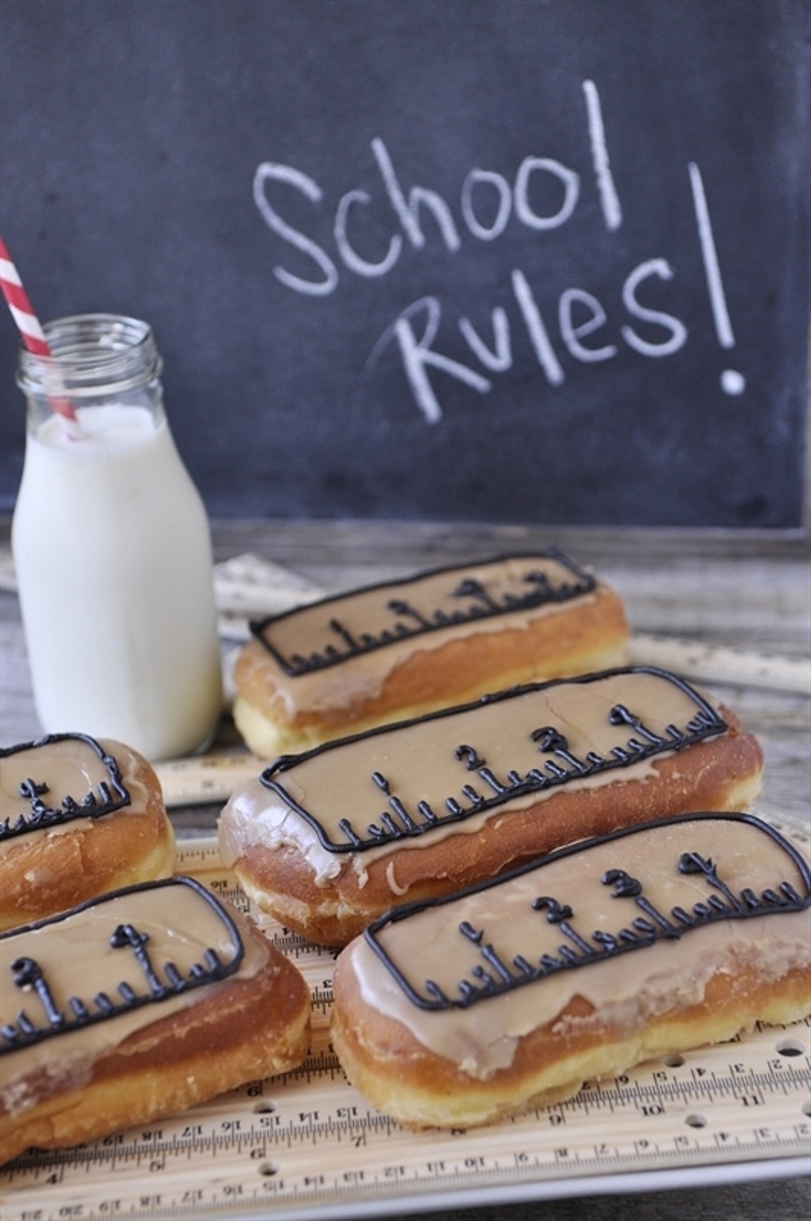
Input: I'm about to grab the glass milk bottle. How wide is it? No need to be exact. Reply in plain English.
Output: The glass milk bottle has a width of 2 inches.
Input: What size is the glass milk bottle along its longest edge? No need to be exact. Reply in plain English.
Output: The longest measurement of the glass milk bottle is around 5 inches.
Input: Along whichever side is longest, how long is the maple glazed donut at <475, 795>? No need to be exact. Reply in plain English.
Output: The longest visible dimension of the maple glazed donut at <475, 795> is 5 inches.
